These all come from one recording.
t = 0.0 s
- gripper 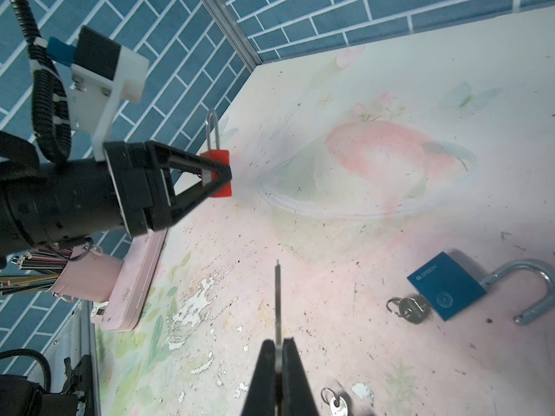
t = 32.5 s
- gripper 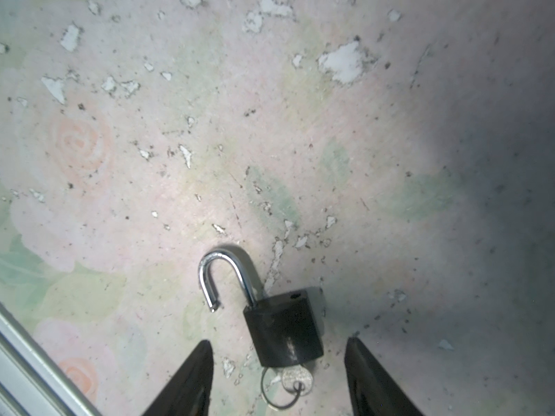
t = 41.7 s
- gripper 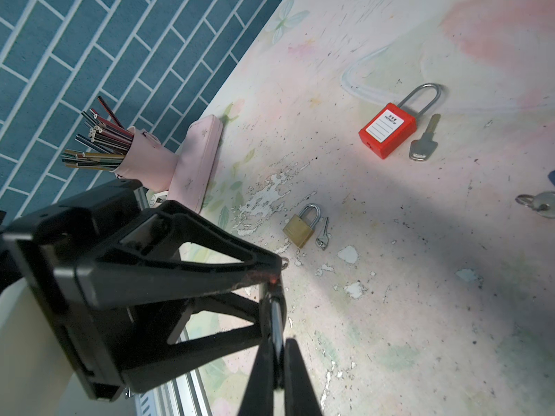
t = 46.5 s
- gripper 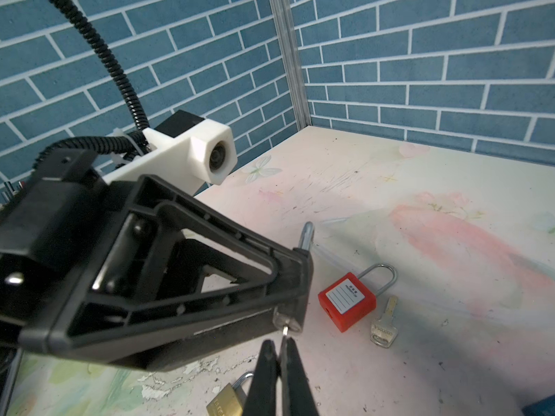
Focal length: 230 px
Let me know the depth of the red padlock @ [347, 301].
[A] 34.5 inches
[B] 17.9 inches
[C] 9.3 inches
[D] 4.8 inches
C
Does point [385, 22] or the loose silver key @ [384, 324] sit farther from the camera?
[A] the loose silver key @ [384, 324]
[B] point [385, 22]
B
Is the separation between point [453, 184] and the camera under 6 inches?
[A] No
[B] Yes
A
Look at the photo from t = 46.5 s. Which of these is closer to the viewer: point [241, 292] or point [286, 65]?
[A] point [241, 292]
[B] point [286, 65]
A
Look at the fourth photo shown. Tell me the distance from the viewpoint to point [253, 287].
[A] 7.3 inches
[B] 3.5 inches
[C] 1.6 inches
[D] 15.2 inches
B
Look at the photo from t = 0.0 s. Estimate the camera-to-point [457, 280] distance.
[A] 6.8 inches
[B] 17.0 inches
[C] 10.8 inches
A
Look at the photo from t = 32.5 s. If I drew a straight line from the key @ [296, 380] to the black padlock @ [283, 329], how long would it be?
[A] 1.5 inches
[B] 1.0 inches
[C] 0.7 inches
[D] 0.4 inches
A
